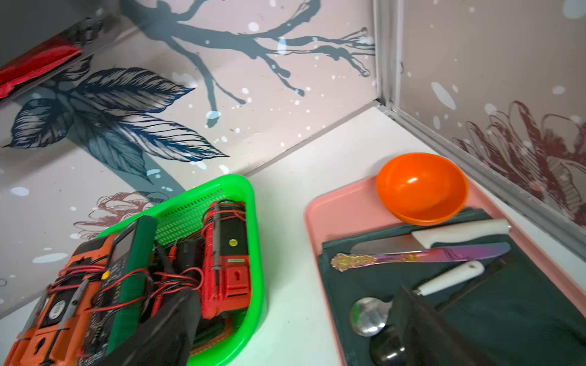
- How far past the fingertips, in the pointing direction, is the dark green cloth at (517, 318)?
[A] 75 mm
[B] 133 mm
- A
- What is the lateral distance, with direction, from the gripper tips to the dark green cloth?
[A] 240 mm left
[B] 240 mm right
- B
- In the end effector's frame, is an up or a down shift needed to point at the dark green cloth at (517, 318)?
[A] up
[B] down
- B
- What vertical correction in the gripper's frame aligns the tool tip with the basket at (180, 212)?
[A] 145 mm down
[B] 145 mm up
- A
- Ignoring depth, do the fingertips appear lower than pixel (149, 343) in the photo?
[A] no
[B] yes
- A
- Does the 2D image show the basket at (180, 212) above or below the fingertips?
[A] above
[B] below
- A
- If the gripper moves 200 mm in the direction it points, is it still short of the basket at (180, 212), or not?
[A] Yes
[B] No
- A
